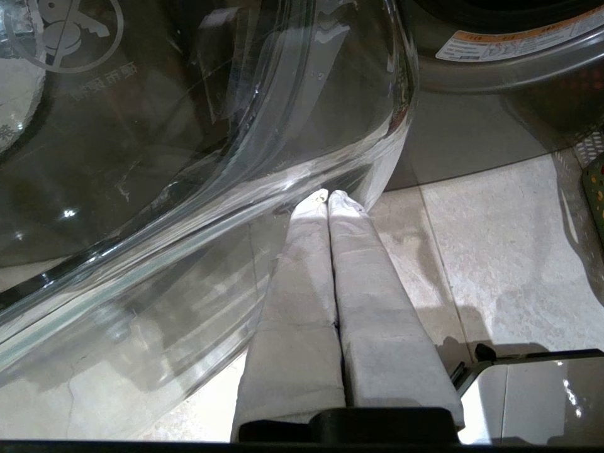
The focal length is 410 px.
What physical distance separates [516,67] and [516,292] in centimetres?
40.5

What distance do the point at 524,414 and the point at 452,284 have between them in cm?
33.3

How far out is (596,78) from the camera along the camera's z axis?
1.927 ft

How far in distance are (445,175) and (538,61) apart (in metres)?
0.271

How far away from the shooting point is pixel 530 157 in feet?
2.701

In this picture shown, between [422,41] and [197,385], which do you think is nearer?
[422,41]

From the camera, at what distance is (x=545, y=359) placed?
462 mm

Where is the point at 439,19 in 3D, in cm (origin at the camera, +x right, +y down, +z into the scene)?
(14.9, -22.6, 45.4)

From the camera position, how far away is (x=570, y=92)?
0.602m

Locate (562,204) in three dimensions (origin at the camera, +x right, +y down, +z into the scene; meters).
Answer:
(0.506, -0.043, 0.814)

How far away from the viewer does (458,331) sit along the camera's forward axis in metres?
0.729

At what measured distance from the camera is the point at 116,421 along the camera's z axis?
66.1cm

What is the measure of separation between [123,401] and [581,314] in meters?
0.814

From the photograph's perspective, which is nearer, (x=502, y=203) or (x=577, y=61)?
(x=577, y=61)

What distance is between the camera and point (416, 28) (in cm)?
44.3

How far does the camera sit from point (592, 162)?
2.670 feet

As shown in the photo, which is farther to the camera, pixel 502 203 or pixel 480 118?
pixel 502 203

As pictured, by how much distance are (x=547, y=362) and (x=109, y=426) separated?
0.647 meters

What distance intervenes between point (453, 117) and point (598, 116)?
0.337 m

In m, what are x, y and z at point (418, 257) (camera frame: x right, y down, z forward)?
(0.216, 0.057, 0.772)

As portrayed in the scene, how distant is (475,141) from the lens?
67.9cm
